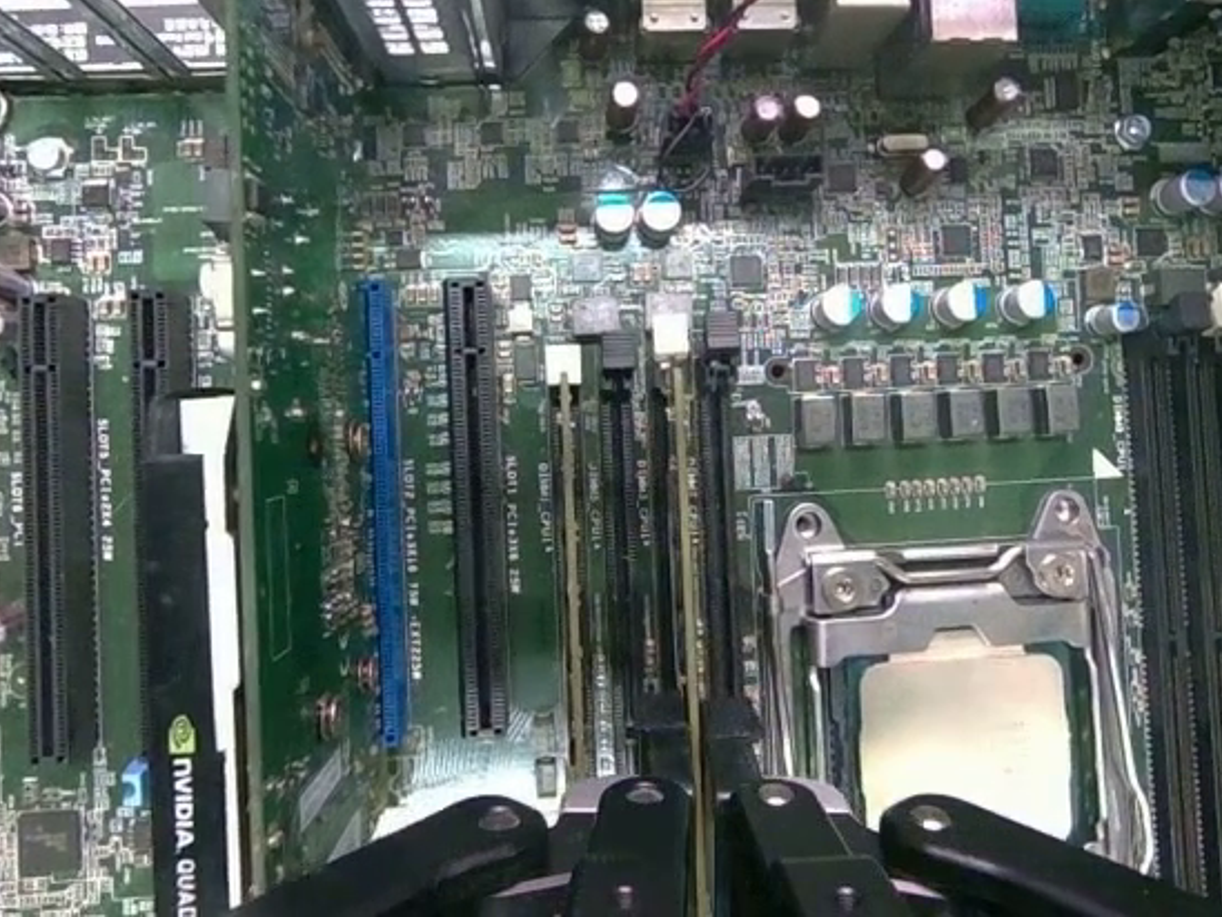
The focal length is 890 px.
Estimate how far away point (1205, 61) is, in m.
0.20
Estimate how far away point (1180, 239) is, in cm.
19.3
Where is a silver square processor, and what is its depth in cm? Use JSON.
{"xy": [969, 728], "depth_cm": 17.8}
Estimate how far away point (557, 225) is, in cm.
18.4
